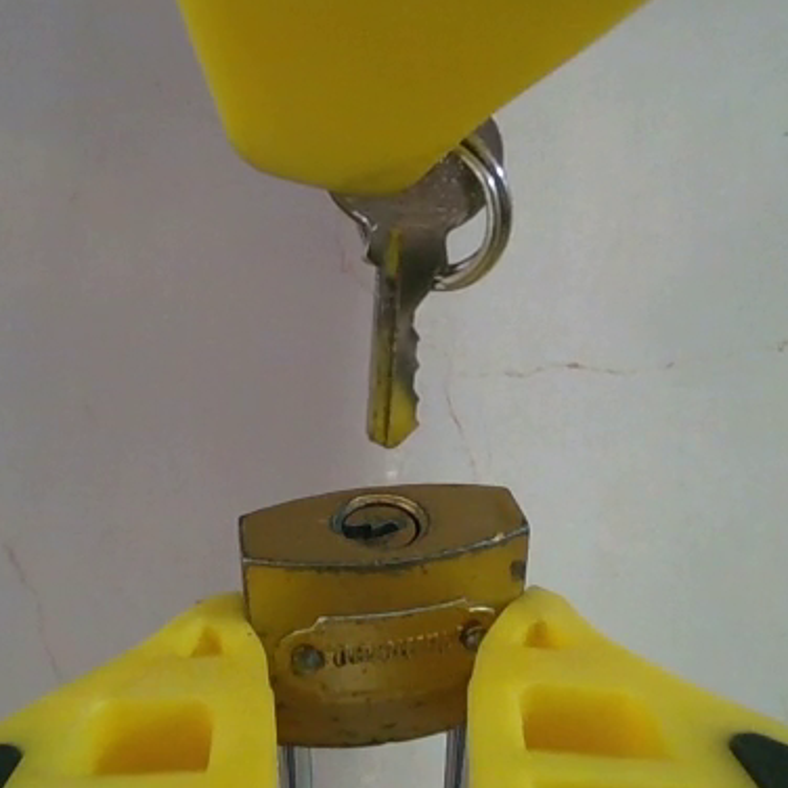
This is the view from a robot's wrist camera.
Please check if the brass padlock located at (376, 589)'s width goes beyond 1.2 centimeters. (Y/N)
Y.

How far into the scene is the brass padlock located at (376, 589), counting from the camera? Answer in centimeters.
7.9 centimeters.

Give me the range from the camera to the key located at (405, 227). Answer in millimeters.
77 millimeters.

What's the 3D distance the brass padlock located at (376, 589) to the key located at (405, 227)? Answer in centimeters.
3.5 centimeters.

